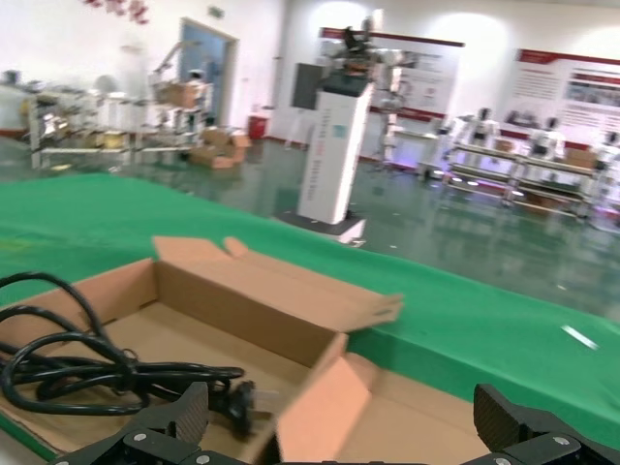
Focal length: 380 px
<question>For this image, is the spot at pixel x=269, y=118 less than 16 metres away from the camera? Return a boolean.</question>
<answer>True</answer>
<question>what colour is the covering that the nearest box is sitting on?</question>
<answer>green</answer>
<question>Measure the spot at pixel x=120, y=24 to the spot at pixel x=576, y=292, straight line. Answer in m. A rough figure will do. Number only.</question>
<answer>5.5</answer>
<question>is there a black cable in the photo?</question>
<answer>yes, a coiled one</answer>
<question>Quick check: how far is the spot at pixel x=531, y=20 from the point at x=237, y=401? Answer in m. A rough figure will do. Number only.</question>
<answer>6.6</answer>
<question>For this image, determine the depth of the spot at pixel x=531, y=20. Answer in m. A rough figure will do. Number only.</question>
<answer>5.3</answer>
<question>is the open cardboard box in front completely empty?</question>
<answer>no, it isn't</answer>
